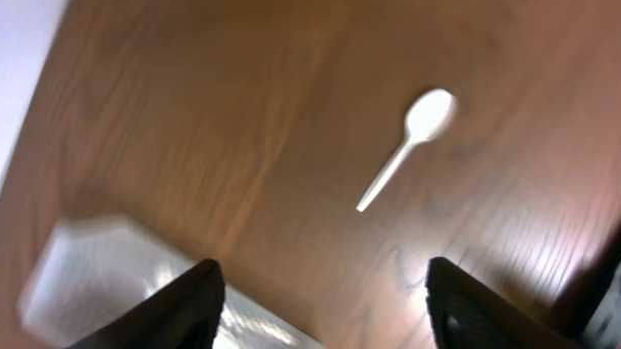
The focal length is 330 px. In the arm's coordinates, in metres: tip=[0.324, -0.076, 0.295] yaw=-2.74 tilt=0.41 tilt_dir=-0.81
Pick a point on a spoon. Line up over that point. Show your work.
Spoon: at (429, 113)
Where the gripper would land: (358, 181)
Offset right in the image ~ 0.080 m
Offset up in the image ~ 0.081 m
Image right, in the arm's axes = (cos(yaw), sin(yaw)) = (cos(-2.74), sin(-2.74)) = (-0.920, -0.391)
Image up, in the arm's axes = (-sin(yaw), cos(yaw)) = (0.391, -0.920)
Move = offset right * image right + offset up * image up = 0.080 * (-0.920, -0.391) + 0.081 * (0.391, -0.920) = (-0.042, -0.106) m
Target = tip + move = (0.324, -0.076) + (-0.042, -0.106) = (0.282, -0.182) m
Distance to move = sqrt((-0.042)**2 + (-0.106)**2) = 0.114 m
Lined up to begin with (within 0.02 m)? 0.114 >= 0.02, so no
